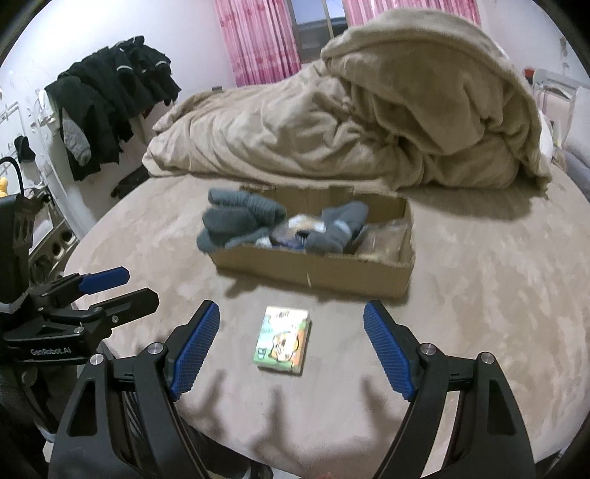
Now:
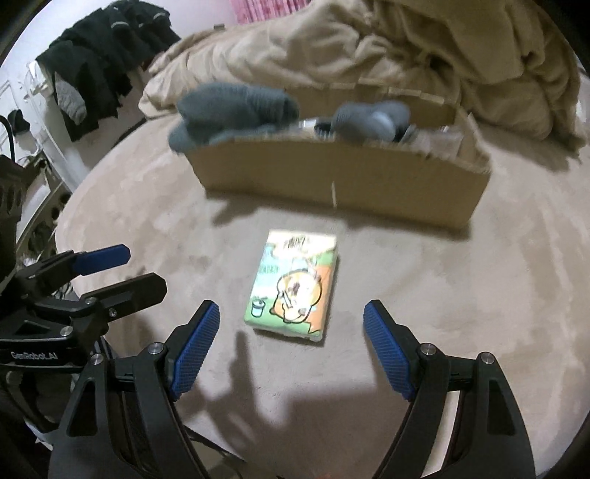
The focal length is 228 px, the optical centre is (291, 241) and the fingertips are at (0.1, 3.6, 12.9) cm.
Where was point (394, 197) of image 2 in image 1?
[347, 282]
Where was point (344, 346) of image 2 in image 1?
[315, 377]
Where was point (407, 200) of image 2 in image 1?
[357, 284]
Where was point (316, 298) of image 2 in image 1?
[295, 348]
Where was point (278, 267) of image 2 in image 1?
[273, 330]
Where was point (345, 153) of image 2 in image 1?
[313, 260]
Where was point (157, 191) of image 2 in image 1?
[175, 262]
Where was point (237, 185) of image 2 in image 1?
[241, 268]
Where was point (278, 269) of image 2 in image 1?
[273, 331]
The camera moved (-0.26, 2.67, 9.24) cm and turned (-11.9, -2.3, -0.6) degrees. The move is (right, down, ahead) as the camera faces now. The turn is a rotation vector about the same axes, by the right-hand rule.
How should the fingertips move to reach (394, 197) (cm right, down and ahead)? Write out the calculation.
Match in image 1: (347, 282)
Lens distortion: too large to triangulate
Depth by eye ≈ 14.9 cm
Right of the camera ≈ 7.3 cm
Down from the camera ≈ -3.2 cm
Offset = (right, down, depth) - fingertips = (7.3, -3.2, 14.9) - (0.1, 3.6, 12.9) = (7.2, -6.8, 2.0) cm
Between the fingers? no
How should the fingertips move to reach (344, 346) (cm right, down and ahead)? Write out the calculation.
Match in image 1: (315, 377)
Lens distortion: too large to triangulate
Depth by eye ≈ 12.4 cm
Right of the camera ≈ 3.2 cm
Down from the camera ≈ 6.3 cm
Offset = (right, down, depth) - fingertips = (3.2, 6.3, 12.4) - (0.1, 3.6, 12.9) = (3.1, 2.7, -0.5) cm
Between the fingers? no
